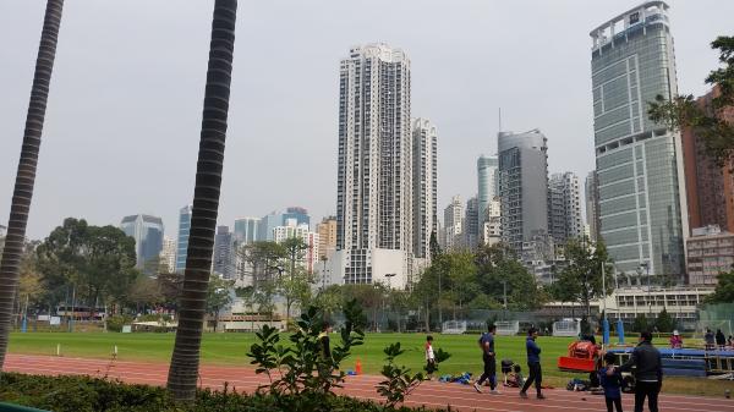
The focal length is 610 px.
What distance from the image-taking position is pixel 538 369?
15.4 m

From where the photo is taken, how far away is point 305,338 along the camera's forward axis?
18.9 ft

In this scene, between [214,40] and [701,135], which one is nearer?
[214,40]

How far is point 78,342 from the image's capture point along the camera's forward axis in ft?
141

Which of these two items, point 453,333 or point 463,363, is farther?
point 453,333

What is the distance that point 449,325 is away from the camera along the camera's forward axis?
7750 cm

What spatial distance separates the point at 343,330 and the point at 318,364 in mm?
391

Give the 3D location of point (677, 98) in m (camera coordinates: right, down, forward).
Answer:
(9.95, -3.45, 19.64)

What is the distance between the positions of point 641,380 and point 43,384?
989 cm

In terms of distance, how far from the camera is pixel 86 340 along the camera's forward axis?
47469 millimetres

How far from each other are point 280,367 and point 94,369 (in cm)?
2006

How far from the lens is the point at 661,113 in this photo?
2012 cm

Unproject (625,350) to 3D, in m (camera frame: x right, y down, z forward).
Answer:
(9.37, 5.23, 22.16)

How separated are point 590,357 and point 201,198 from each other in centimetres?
1765

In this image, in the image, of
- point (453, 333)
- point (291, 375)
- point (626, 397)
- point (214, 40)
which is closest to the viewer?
point (291, 375)

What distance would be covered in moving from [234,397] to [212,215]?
7.94ft

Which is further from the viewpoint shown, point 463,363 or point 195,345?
point 463,363

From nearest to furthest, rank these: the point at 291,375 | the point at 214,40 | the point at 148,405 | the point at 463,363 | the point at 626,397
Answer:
the point at 291,375, the point at 148,405, the point at 214,40, the point at 626,397, the point at 463,363

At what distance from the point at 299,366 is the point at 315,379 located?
193mm

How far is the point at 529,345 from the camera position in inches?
613

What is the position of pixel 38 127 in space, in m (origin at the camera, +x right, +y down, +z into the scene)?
(-6.15, -1.47, 11.46)

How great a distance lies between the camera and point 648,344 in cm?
1070

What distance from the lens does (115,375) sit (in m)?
20.6
